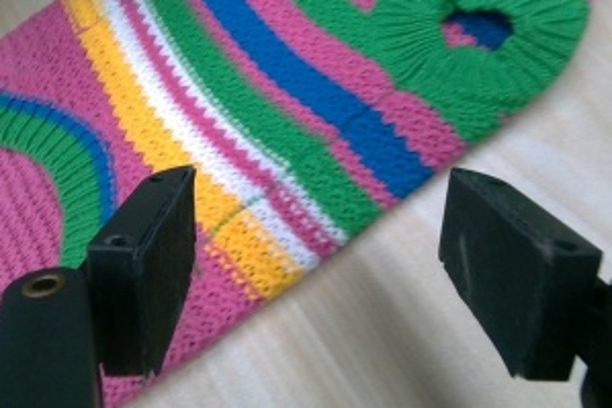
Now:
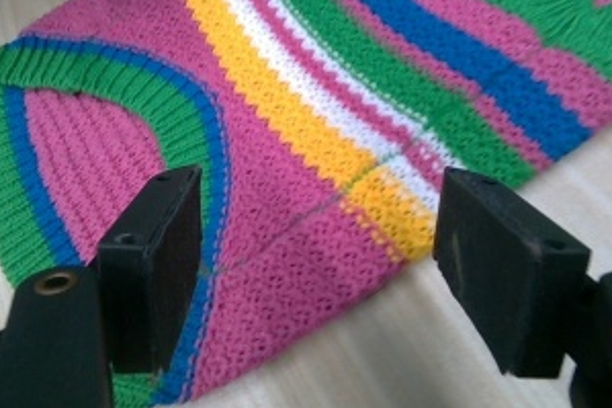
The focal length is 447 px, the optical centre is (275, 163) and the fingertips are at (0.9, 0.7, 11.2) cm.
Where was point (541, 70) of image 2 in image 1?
[390, 113]
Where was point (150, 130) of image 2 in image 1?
[51, 179]
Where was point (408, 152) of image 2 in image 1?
[270, 195]
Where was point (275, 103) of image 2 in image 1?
[159, 150]
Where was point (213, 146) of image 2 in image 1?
[104, 193]
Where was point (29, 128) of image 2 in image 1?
out of view
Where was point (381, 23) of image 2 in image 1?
[257, 69]
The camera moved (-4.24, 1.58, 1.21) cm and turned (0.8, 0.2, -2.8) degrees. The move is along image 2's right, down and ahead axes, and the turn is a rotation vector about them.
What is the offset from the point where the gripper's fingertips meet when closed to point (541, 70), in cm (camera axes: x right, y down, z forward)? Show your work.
Match in image 1: (390, 113)
Lens distortion: small
Without the rotation = (390, 113) rotated by (-0.8, -0.2, 2.8) degrees = (390, 125)
Disparity in x = 390 - 541 = -151 px
Pixels from centre = 390 - 275 = 115 px
Depth = (focal length * move right - pixels from centre * move ahead) / disparity = (447 * (-4.24) - 115 * 1.21) / (-151) = (-1895.28 - 139.15) / (-151) = -2034.43 / (-151) = 13.5 cm
Right of the camera = (x - centre x) * depth / focal length = (541 - 275) * 13.5 / 447 = 8.0 cm
Down from the camera = (y - centre y) * depth / focal length = (70 - 163) * 13.5 / 447 = -2.8 cm
From the fingertips = (right, down, depth) - fingertips = (8.0, -2.8, 13.5) - (0.9, 0.7, 11.2) = (7.1, -3.5, 2.3) cm
Between the fingers? no
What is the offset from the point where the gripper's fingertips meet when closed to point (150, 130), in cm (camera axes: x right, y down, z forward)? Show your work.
Match in image 1: (51, 179)
Lens distortion: small
Without the rotation = (51, 179) rotated by (-0.8, -0.2, 2.8) degrees = (48, 174)
Disparity in x = 48 - 150 = -102 px
Pixels from centre = 48 - 275 = -227 px
Depth = (focal length * move right - pixels from centre * move ahead) / disparity = (447 * (-4.24) - (-227) * 1.21) / (-102) = (-1895.28 - (-274.67)) / (-102) = -1620.61 / (-102) = 15.9 cm
Right of the camera = (x - centre x) * depth / focal length = (150 - 275) * 15.9 / 447 = -4.4 cm
Down from the camera = (y - centre y) * depth / focal length = (130 - 163) * 15.9 / 447 = -1.2 cm
From the fingertips = (right, down, depth) - fingertips = (-4.4, -1.2, 15.9) - (0.9, 0.7, 11.2) = (-5.3, -1.9, 4.7) cm
Between the fingers? no
